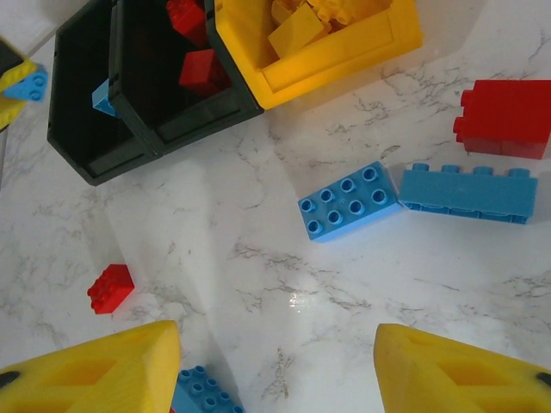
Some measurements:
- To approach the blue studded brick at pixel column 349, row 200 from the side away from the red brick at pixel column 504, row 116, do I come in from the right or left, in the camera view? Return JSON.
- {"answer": "left"}
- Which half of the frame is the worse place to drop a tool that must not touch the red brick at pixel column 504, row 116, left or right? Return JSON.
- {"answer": "right"}
